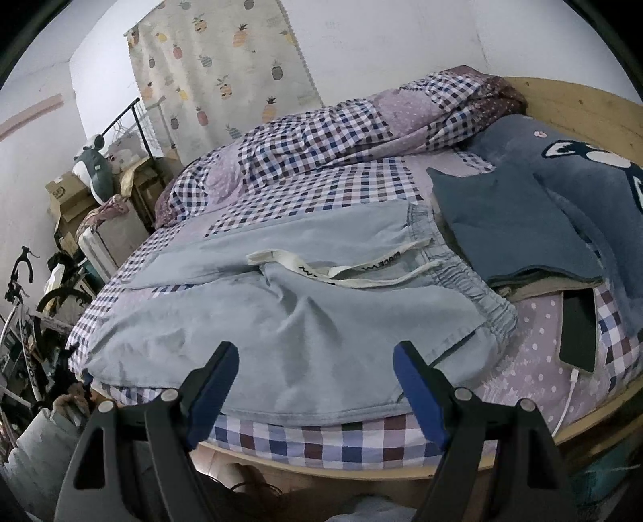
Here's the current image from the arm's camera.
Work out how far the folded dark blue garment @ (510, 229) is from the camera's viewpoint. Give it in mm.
322 millimetres
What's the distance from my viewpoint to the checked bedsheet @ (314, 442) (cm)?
25.1 centimetres
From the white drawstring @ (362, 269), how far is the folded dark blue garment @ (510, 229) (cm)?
27.7 centimetres
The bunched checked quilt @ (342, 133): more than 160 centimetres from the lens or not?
no
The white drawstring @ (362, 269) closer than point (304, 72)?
yes
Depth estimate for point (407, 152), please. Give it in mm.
860 millimetres
